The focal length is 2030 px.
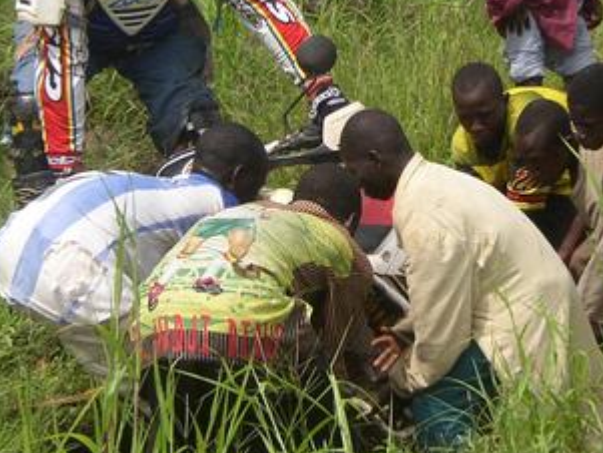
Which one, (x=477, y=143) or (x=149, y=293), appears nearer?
(x=149, y=293)

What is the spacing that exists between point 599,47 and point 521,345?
3553mm

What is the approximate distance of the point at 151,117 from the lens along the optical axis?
237 inches

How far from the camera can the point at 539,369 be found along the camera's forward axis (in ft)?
15.3

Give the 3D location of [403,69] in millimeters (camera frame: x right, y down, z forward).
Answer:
(368, -566, 7278)

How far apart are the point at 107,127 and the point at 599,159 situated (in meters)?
2.81

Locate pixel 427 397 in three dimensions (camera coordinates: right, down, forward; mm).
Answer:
(303, 410, 4873)

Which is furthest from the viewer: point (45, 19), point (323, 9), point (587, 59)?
point (323, 9)

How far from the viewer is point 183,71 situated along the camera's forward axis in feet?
19.5

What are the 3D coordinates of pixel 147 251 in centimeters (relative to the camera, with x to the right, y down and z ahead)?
(-37, 6, 483)

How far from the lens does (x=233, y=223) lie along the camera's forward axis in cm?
459

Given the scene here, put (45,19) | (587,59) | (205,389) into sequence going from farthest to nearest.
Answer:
(587,59)
(45,19)
(205,389)

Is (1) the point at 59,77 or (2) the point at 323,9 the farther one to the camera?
(2) the point at 323,9

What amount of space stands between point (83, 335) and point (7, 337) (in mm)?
635

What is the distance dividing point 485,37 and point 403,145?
2895 mm

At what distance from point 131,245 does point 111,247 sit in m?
0.22

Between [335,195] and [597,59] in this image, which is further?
[597,59]

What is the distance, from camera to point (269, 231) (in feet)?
15.0

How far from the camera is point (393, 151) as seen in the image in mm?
4883

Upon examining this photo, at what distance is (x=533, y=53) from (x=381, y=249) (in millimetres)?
1300

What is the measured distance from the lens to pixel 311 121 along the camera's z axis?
18.5 ft

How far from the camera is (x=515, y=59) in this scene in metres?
6.58

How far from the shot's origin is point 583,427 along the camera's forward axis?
14.0 feet
